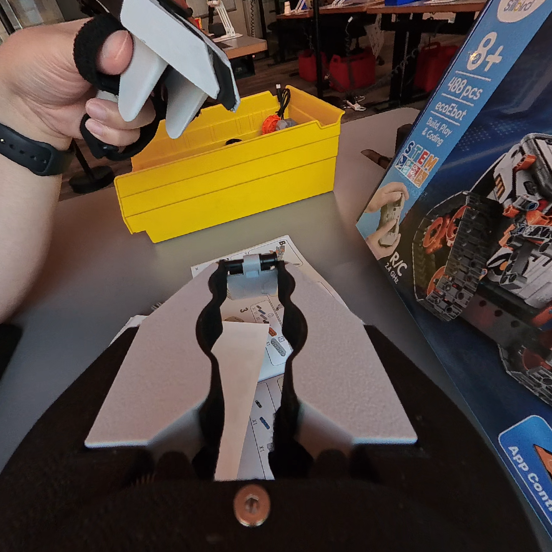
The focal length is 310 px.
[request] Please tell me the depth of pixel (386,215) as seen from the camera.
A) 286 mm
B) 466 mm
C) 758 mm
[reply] A
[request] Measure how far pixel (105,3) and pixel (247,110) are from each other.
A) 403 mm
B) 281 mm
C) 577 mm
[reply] A
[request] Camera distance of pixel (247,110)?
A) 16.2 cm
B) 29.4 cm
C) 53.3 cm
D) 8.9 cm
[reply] C
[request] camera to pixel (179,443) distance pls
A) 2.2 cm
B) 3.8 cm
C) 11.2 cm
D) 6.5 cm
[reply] D
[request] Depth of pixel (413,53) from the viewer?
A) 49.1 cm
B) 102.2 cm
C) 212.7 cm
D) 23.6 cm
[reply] C
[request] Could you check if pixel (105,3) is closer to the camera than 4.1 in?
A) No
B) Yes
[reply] A
